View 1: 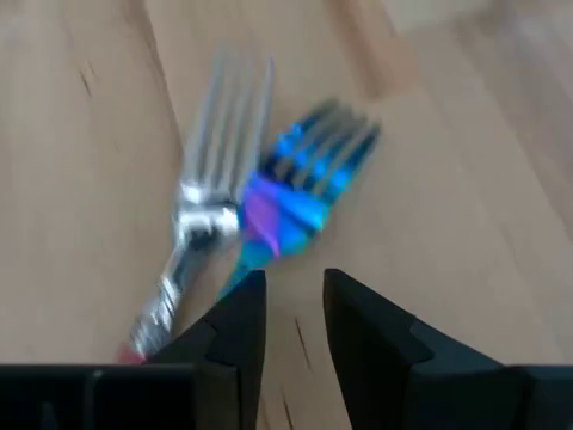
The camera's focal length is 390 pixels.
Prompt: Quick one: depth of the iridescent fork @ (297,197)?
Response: From the viewpoint of this photo, the iridescent fork @ (297,197) is 11.6 centimetres away.

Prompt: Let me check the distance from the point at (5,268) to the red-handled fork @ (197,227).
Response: Measured point to point, the point at (5,268) and the red-handled fork @ (197,227) are 6.8 centimetres apart.

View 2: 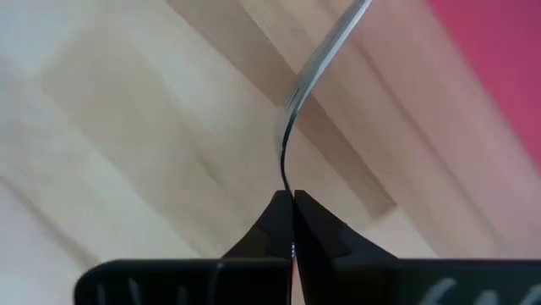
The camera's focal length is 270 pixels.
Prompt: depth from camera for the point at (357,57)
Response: Seen from the camera, the point at (357,57) lies at a depth of 11.3 centimetres.

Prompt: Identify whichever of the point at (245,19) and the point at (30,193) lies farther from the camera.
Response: Of the point at (245,19) and the point at (30,193), the more distant from the viewpoint is the point at (30,193).

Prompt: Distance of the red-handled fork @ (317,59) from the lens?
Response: The red-handled fork @ (317,59) sits 11.4 centimetres from the camera.

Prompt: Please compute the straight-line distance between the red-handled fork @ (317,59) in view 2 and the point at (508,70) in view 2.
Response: The distance of the red-handled fork @ (317,59) in view 2 from the point at (508,70) in view 2 is about 7.8 centimetres.

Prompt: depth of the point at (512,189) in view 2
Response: The point at (512,189) in view 2 sits 12.2 centimetres from the camera.

